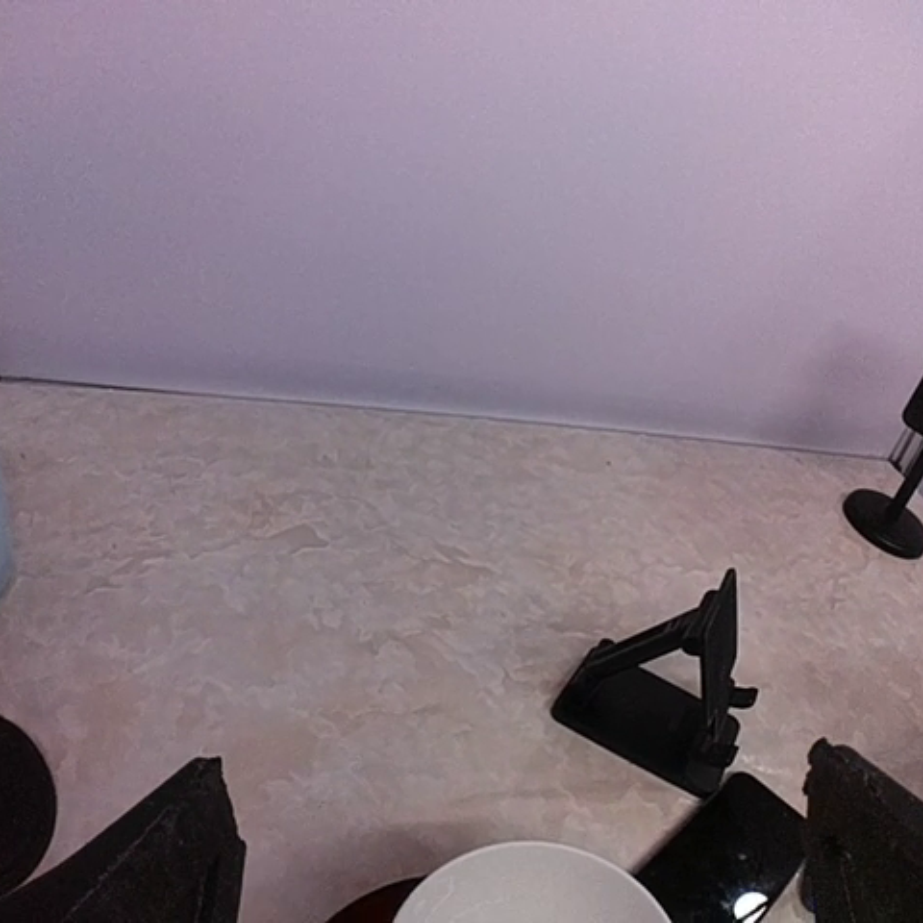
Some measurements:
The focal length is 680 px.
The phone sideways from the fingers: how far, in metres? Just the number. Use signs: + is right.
+0.120
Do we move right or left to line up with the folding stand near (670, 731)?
right
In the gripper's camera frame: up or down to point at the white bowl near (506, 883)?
down
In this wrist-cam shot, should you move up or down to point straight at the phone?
down
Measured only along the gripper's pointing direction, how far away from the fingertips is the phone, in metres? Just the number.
0.127
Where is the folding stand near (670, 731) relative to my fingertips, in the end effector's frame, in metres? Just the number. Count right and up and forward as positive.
+0.099, -0.238, +0.219
